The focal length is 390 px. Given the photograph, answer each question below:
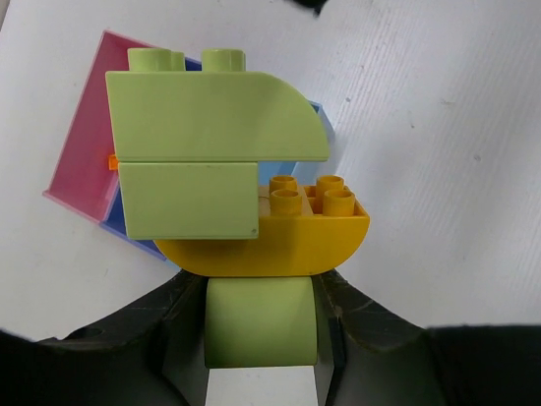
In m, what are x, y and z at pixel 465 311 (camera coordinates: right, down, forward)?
(0.165, 0.092, 0.318)

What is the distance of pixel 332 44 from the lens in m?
0.368

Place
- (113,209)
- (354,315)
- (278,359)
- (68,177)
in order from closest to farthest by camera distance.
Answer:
(354,315), (278,359), (113,209), (68,177)

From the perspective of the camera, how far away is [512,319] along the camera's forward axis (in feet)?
1.008

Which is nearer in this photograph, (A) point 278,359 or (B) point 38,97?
(A) point 278,359

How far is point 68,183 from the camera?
386 millimetres

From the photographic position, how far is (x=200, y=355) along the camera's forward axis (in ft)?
0.353

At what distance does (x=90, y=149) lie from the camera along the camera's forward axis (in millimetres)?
395

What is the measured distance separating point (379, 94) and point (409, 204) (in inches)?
4.09

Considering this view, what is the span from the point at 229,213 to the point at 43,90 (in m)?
0.485

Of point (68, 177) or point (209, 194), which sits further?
point (68, 177)

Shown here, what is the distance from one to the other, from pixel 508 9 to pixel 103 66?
14.33 inches

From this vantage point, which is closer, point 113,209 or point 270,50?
point 113,209

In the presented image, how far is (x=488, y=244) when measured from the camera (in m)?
0.317

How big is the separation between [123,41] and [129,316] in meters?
0.343

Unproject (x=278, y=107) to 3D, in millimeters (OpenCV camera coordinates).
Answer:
(2, -21, 86)

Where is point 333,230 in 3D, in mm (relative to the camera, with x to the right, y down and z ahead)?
(18, 8, 108)

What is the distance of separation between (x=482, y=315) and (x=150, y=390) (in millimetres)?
323

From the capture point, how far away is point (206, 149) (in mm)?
87

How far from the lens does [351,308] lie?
88 mm

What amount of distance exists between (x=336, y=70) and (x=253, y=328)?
0.313 m

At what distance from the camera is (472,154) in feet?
1.067

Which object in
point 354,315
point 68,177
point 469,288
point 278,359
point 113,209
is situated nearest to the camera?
point 354,315
